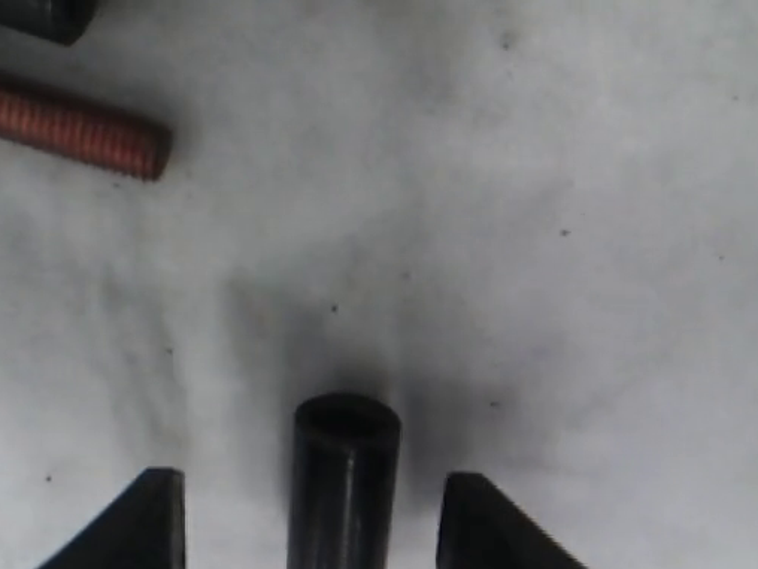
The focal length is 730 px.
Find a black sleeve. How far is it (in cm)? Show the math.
Location: (345, 508)
Endpoints: (289, 503), (392, 508)
Size in the image = √((392 - 289)² + (508 - 503)²) = 103 px
Actual size ≈ 1.7 cm
Depth = focal length · actual size / size in the image = 730 · 1.7 / 103 = 12.0 cm
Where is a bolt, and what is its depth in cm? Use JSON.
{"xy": [72, 133], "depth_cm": 10.7}
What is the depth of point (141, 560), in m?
0.092
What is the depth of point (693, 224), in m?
0.115
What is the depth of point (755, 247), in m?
0.116
